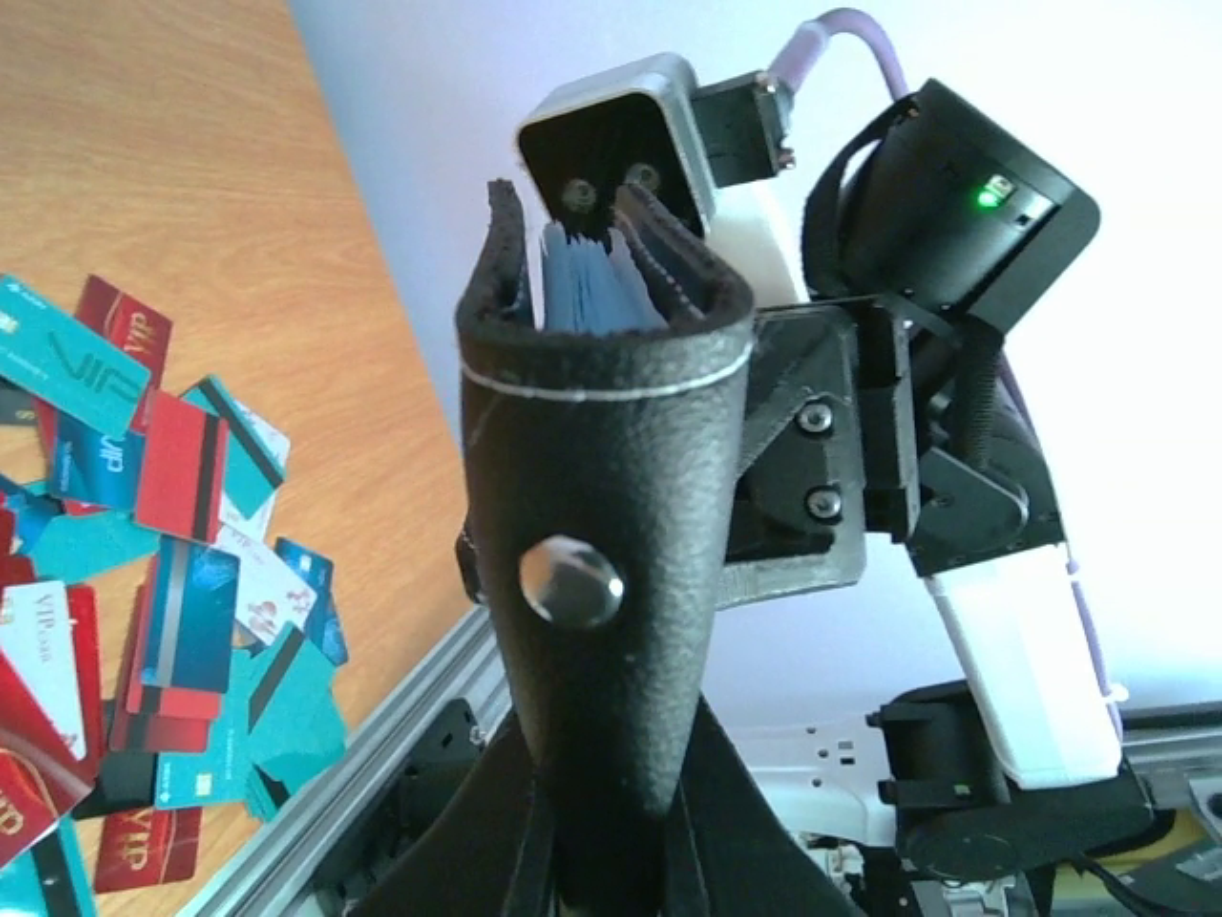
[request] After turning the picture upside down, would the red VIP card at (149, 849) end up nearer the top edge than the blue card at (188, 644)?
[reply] yes
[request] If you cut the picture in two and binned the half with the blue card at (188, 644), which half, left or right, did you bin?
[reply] left
